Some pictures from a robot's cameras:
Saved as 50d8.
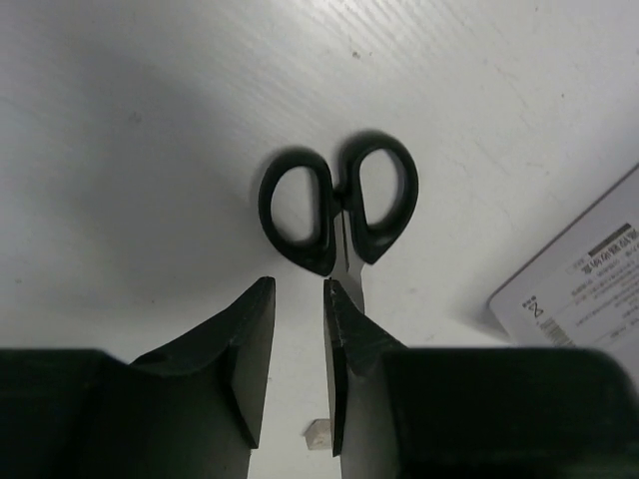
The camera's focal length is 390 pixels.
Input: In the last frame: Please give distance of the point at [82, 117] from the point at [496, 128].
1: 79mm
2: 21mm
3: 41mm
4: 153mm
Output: 4: 153mm
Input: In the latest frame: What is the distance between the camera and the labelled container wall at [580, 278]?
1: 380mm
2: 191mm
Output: 2: 191mm
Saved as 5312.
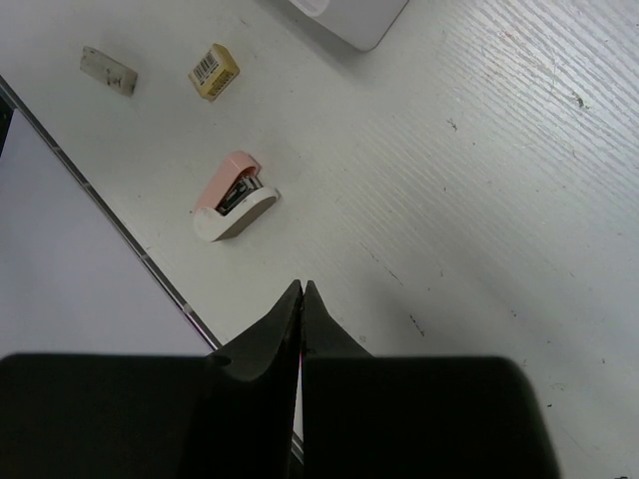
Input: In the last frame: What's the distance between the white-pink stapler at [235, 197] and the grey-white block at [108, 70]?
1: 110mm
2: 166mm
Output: 2: 166mm
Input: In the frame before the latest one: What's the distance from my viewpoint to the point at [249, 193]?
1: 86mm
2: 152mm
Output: 2: 152mm
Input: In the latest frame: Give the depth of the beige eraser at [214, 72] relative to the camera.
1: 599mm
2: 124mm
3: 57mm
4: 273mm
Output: 4: 273mm
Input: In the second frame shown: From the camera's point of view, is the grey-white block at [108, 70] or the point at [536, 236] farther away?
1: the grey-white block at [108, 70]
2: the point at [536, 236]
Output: 1: the grey-white block at [108, 70]
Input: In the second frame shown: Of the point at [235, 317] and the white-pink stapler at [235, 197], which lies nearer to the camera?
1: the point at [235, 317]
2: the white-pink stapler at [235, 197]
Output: 2: the white-pink stapler at [235, 197]
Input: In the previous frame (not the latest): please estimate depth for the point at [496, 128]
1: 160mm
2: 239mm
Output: 1: 160mm
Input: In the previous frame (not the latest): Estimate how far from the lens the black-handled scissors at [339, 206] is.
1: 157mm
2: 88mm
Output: 1: 157mm
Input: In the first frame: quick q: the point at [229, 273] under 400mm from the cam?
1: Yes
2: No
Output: 1: Yes
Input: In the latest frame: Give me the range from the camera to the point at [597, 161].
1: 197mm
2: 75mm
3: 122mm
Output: 1: 197mm
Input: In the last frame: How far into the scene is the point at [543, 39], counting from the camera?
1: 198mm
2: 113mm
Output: 1: 198mm
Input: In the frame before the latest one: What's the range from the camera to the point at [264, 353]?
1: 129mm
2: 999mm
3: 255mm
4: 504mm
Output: 1: 129mm
